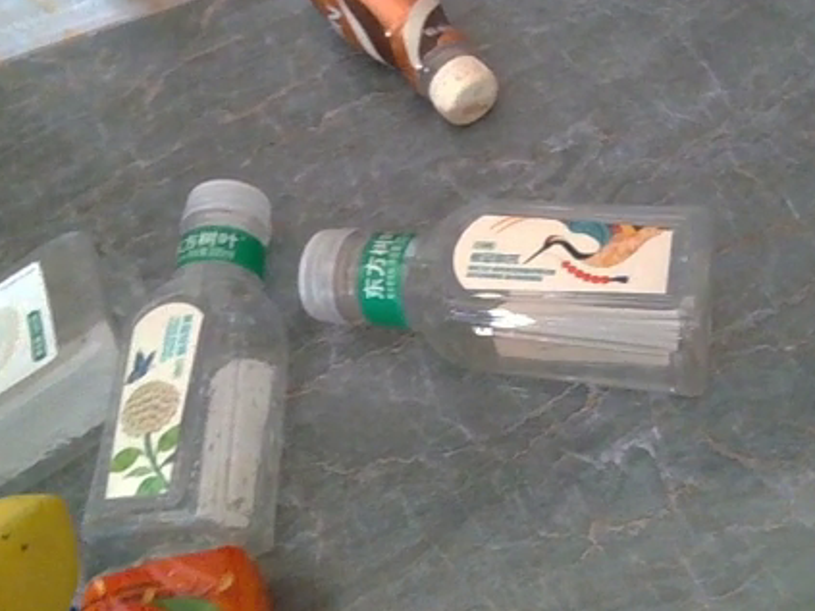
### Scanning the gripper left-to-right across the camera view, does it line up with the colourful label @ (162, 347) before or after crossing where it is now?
before

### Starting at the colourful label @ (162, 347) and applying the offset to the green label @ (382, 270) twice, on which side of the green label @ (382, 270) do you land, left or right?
right

